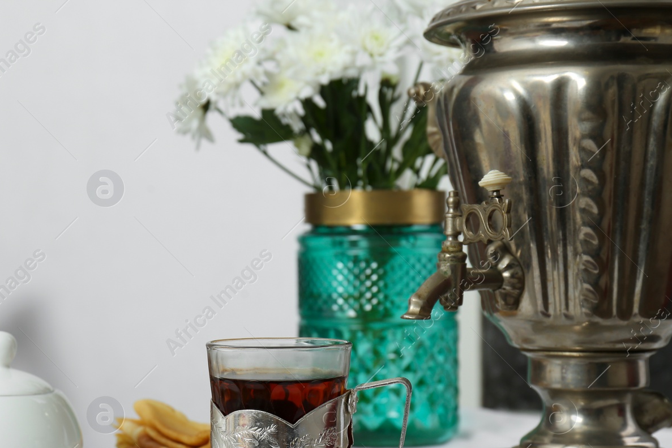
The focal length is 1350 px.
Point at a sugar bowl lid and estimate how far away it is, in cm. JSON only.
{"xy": [0, 372], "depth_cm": 80.3}
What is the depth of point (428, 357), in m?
1.034
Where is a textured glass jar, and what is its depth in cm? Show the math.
Position in the image: (372, 320)
Opposite edges: (327, 196), (427, 443)
Size in the image = √((427 - 327)² + (443 - 196)²) = 266 px
Real size ≈ 20.2 cm
Distance from the camera = focal length × real size / size in the image = 1350 × 20.2 / 266 = 102.5 cm
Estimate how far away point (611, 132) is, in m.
0.792
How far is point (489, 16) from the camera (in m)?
0.825
